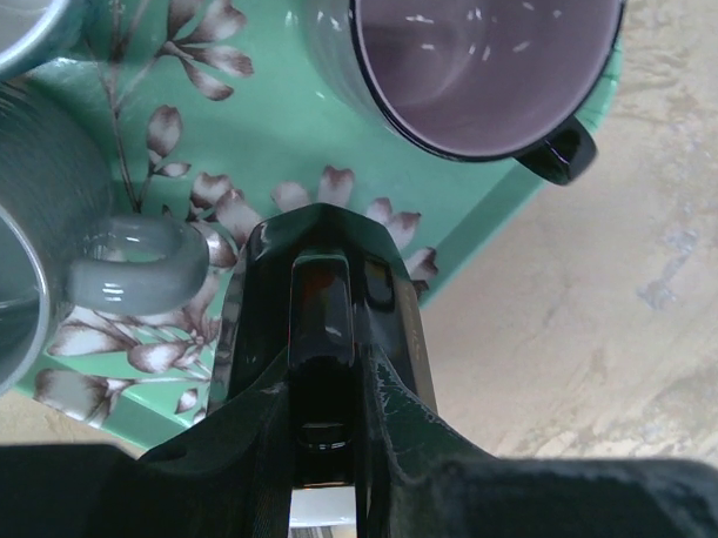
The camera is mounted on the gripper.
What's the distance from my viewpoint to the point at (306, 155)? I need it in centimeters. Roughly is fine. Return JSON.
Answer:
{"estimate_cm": 23}
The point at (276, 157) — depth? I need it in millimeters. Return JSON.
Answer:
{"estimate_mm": 228}
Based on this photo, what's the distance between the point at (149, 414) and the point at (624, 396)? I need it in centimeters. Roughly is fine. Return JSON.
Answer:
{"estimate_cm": 33}
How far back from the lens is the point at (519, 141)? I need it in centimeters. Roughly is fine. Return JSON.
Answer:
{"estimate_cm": 16}
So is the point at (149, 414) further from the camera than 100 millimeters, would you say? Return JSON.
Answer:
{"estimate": true}
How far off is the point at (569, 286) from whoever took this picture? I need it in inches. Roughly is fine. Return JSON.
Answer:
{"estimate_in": 12}
